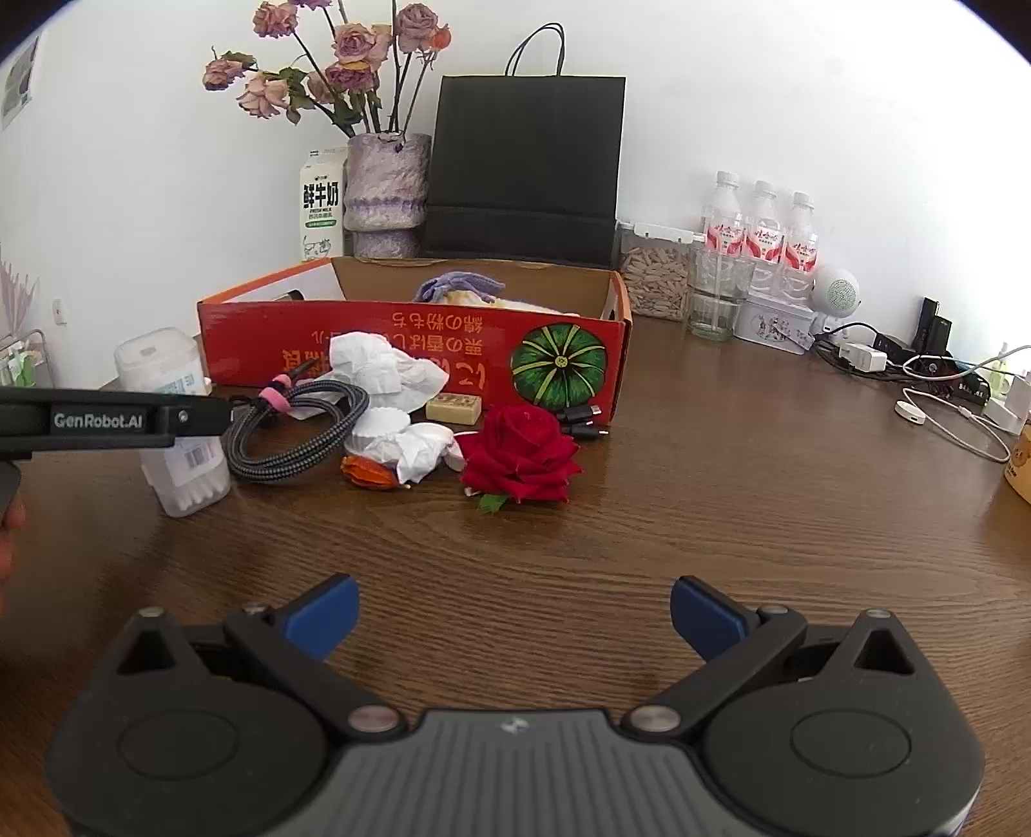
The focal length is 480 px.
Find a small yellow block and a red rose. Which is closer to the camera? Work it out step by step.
Small yellow block: at (452, 408), depth: about 29.2 cm
Red rose: at (520, 454), depth: about 22.0 cm
Compare the depths: 22.0 < 29.2
Answer: red rose
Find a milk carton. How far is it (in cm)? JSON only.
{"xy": [323, 176], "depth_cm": 58.8}
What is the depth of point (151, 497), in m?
0.21
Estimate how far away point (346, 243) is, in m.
0.66
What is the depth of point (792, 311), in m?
0.52
